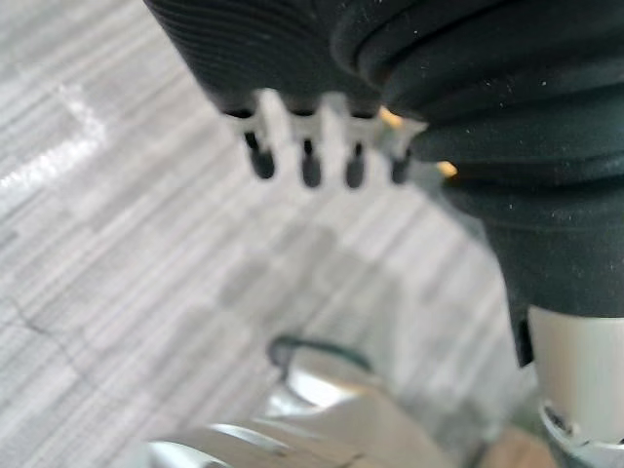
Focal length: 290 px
### what is distance between pixel (x=98, y=275) and pixel (x=218, y=243)
A. 0.38 m
B. 0.20 m
C. 0.11 m
D. 0.72 m
B.

### what is distance between pixel (x=86, y=225) and pixel (x=114, y=97)
A. 0.16 m
B. 0.26 m
B.

### what is distance between pixel (x=302, y=36) and pixel (x=121, y=140)
A. 0.31 m
B. 1.28 m
C. 0.63 m
C.

### Pixel (x=218, y=243) closer than 0.7 m to the lens?
A. No
B. Yes
B.

### State how much farther from the camera pixel (x=114, y=97) is than pixel (x=302, y=36).
A. 2.74 m
B. 0.51 m
C. 1.56 m
D. 0.89 m
B.

### Please tell me the depth of pixel (x=98, y=275) as seen from the camera.
A. 0.50 m
B. 0.29 m
C. 1.50 m
D. 0.87 m
A.

